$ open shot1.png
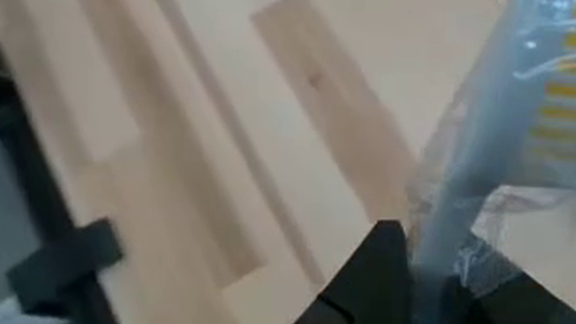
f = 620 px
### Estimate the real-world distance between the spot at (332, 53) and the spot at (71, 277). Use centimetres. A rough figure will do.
Roughly 19cm.

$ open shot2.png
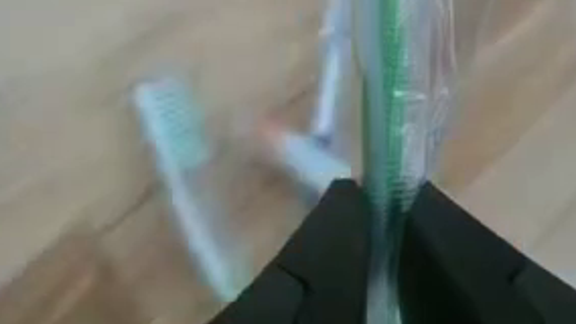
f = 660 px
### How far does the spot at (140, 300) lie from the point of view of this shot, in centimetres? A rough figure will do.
Roughly 21cm.

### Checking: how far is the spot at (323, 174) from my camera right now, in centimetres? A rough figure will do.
Roughly 24cm.

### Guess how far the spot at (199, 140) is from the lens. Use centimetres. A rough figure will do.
Roughly 23cm.

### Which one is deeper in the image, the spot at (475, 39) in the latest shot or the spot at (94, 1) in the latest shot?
The spot at (475, 39) in the latest shot.

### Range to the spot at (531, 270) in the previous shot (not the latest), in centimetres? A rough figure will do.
Roughly 31cm.

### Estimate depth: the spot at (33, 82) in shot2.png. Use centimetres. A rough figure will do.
Roughly 20cm.

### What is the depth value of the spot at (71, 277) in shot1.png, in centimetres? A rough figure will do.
Roughly 35cm.

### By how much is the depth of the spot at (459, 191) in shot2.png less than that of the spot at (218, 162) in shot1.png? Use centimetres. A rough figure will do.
7cm.

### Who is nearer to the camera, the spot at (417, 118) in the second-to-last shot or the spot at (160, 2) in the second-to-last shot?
The spot at (417, 118) in the second-to-last shot.

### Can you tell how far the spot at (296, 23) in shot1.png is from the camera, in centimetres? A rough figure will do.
Roughly 37cm.

